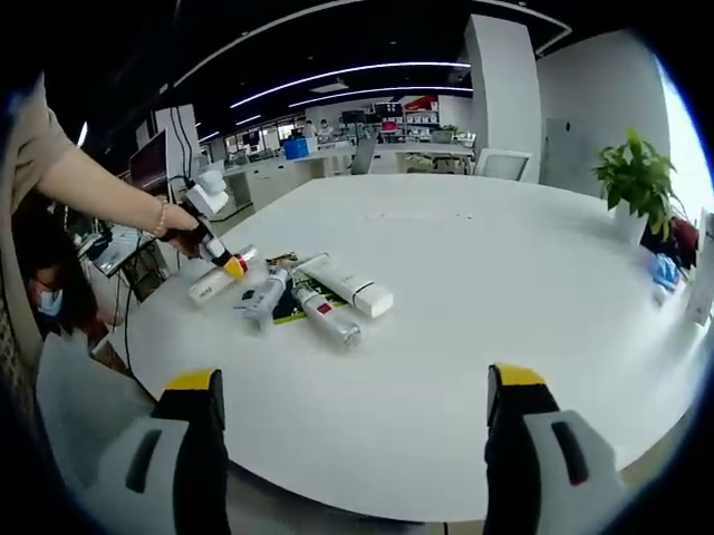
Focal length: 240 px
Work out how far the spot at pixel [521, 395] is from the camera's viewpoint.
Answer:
Roughly 0.065 m.
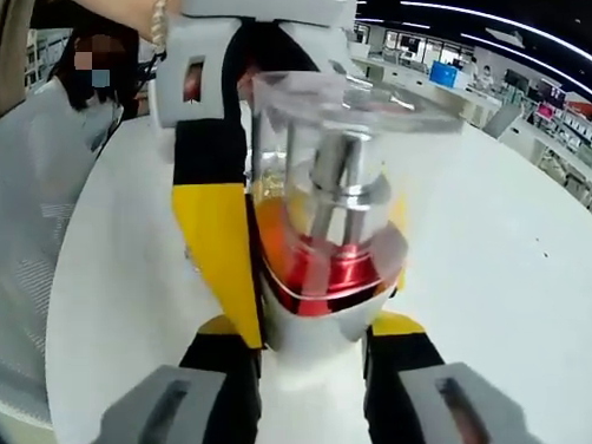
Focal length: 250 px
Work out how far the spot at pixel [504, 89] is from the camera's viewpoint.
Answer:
Roughly 3.208 m.
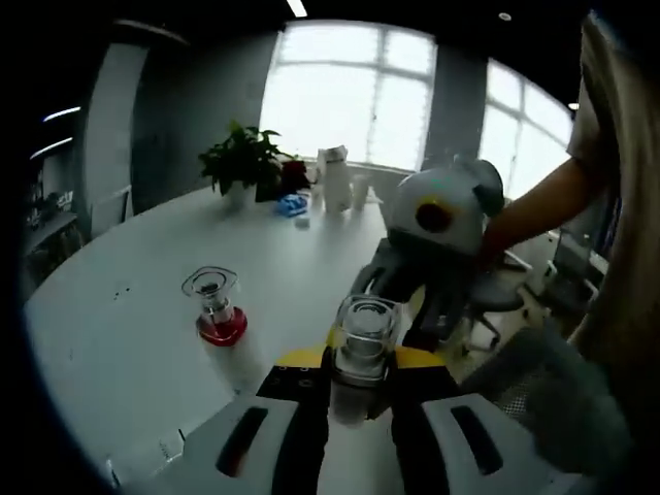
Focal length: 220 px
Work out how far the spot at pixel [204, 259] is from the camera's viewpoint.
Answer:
Roughly 0.442 m.
